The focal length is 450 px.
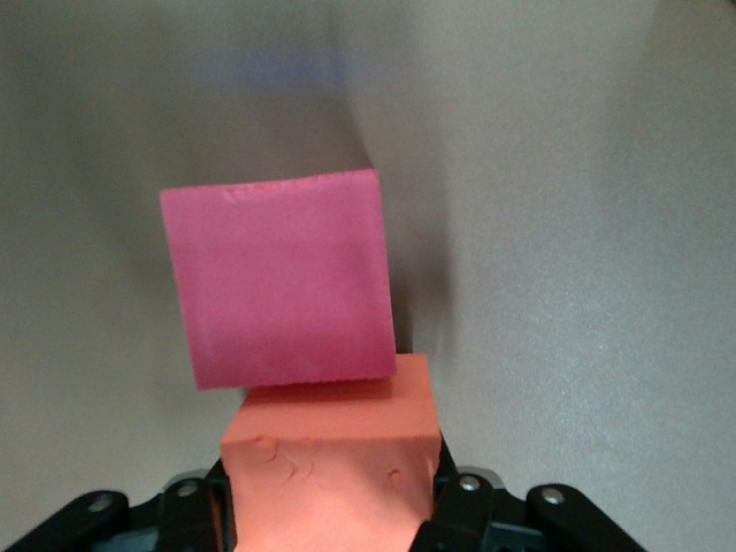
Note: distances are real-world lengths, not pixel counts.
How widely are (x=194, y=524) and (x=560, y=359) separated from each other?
14.5cm

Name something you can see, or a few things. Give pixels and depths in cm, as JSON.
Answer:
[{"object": "held orange cube", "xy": [334, 460], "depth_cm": 11.7}, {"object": "crimson cube", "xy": [276, 277], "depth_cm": 12.5}]

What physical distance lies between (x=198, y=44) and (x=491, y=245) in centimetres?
13.8

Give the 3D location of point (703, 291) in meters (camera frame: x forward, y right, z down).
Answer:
(0.167, 0.126, 0.005)

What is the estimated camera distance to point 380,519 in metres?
0.120

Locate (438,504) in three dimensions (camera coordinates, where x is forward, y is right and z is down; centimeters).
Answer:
(10.1, 1.5, 5.2)

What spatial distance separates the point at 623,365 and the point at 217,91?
194mm

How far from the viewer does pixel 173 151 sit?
18.1 centimetres

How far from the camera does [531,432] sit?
18.8 centimetres

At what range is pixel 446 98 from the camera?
0.164 metres

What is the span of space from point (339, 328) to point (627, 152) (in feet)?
0.402

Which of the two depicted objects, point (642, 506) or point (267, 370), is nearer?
point (267, 370)

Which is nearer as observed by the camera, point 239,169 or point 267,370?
point 267,370

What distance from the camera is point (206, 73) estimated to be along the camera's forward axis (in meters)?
0.173

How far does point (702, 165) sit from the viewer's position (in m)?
0.158

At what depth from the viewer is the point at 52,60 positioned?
7.08 inches

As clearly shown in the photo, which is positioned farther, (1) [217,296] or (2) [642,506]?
(2) [642,506]

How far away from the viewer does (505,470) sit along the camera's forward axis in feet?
0.632
